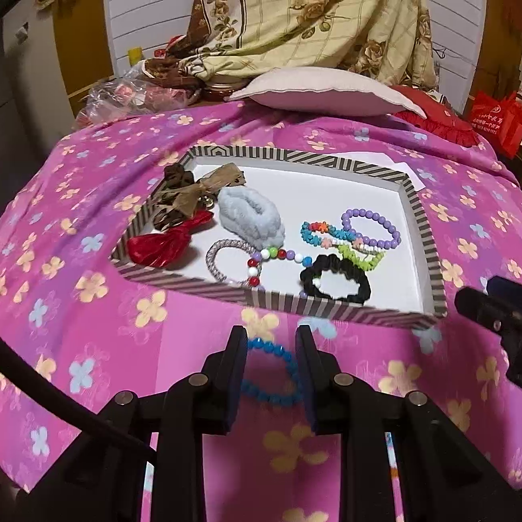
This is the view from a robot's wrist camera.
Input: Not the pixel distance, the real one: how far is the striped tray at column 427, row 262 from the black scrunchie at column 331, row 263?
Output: It comes to 11.1 cm.
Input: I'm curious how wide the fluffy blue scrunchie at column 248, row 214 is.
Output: I'd put it at 4.8 cm.
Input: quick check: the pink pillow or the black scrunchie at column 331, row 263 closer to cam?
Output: Pretty sure it's the black scrunchie.
